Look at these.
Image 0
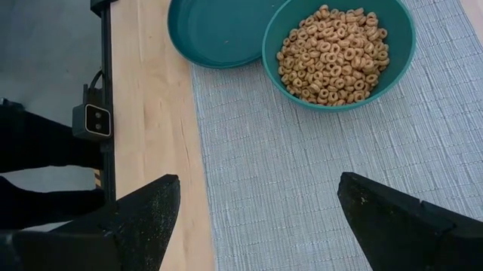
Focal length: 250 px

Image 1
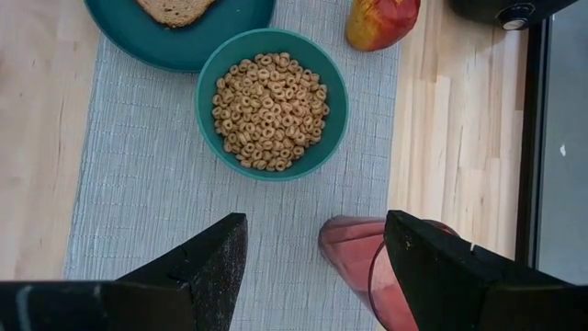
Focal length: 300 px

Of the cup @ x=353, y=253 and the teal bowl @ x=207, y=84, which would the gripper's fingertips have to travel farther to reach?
teal bowl

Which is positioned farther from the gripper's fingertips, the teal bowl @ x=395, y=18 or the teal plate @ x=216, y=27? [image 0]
teal plate

